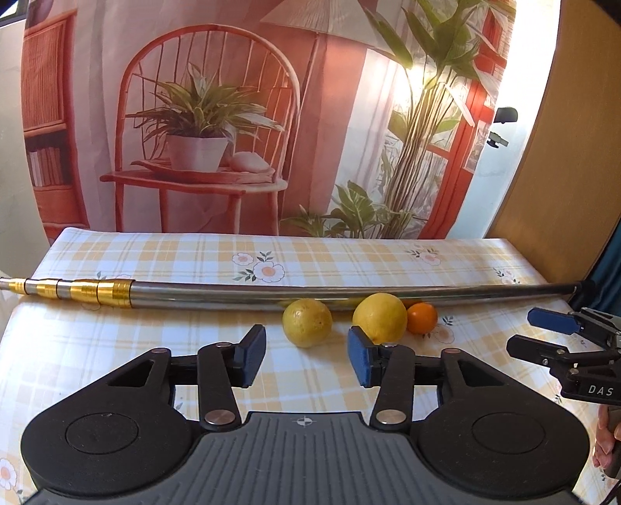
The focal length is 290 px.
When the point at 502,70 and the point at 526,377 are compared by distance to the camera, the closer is the point at 526,377.
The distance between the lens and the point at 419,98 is 21.7 inches.
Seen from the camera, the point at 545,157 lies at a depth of 18.2 inches.
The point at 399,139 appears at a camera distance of 24.3 inches.
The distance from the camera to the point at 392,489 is 1.5 inches.
